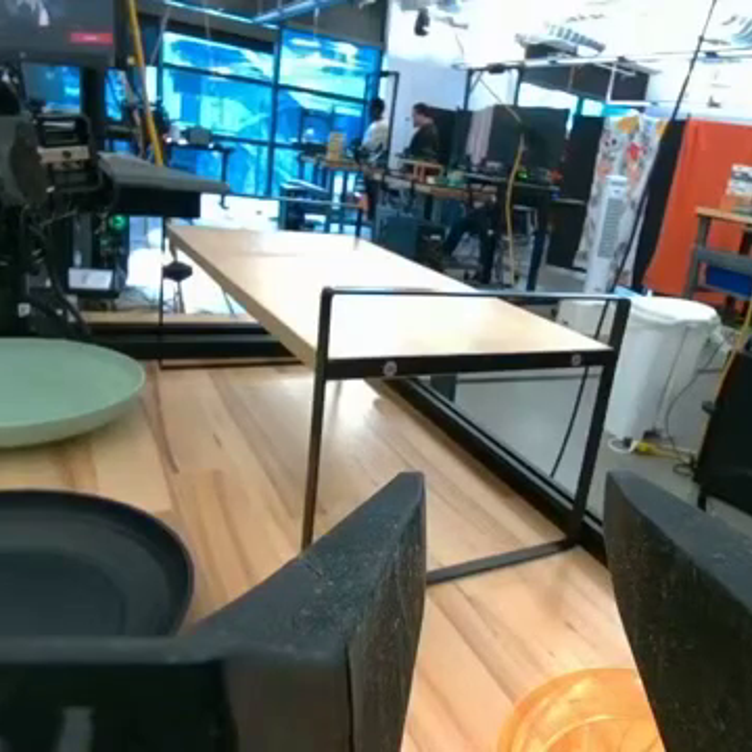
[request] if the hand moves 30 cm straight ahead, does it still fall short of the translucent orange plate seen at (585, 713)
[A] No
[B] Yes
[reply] [A] No
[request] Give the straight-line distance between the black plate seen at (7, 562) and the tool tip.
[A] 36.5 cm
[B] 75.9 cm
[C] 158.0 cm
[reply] [A] 36.5 cm
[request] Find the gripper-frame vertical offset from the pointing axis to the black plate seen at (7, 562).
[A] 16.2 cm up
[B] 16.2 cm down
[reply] [B] 16.2 cm down
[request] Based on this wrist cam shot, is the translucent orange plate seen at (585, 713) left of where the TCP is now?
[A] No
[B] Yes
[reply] [A] No
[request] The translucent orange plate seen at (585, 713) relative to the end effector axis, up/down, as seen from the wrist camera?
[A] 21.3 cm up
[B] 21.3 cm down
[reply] [B] 21.3 cm down
